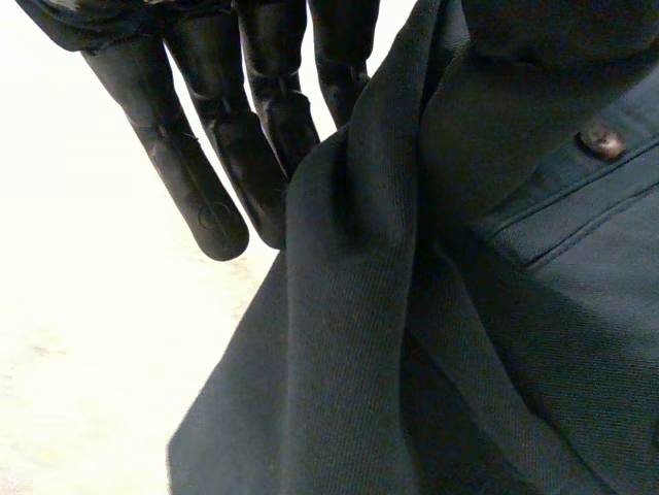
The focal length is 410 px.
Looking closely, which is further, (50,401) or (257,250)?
(257,250)

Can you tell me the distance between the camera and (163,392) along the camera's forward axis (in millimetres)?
619

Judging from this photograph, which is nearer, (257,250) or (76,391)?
(76,391)

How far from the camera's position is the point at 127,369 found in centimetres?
60.4

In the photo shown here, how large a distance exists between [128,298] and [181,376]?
148 mm

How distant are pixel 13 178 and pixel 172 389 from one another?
0.39 m

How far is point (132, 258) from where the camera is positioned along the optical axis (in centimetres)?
63.2

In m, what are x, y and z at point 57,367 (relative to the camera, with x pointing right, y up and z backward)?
(-0.390, -0.166, -0.571)

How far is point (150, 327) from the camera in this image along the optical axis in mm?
627

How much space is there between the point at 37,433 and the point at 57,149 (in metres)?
0.41

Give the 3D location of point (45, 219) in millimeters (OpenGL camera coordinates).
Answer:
(-423, 47, -595)

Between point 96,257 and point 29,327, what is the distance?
5.06 inches

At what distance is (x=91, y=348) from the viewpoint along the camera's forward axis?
0.59 metres

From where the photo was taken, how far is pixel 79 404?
574mm

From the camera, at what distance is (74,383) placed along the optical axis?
1.889 ft

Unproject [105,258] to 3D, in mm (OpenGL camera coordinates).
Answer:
(-346, -11, -617)

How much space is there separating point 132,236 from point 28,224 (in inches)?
5.47

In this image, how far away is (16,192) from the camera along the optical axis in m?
0.59

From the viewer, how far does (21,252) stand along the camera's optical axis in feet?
1.89
